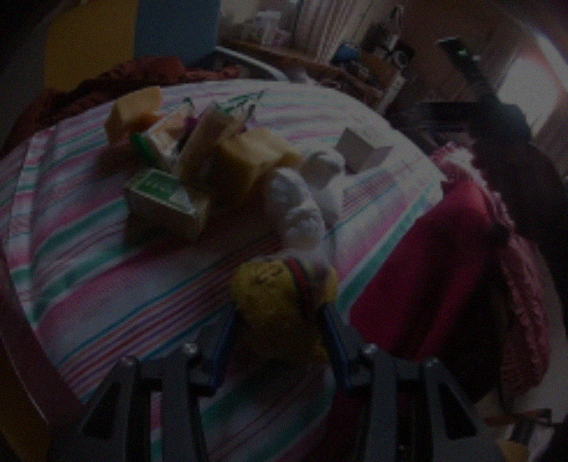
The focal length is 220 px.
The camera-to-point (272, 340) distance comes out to 11 centimeters.
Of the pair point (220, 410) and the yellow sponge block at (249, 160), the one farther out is the yellow sponge block at (249, 160).
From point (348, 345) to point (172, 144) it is 21 centimeters.
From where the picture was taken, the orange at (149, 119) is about 17 centimeters away.
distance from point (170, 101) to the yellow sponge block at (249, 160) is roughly 27 centimeters
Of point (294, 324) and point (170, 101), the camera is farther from point (170, 101).
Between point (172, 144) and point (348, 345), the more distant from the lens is point (172, 144).
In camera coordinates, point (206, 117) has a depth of 12 centimeters.
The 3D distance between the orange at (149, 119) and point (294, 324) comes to 23 centimeters.
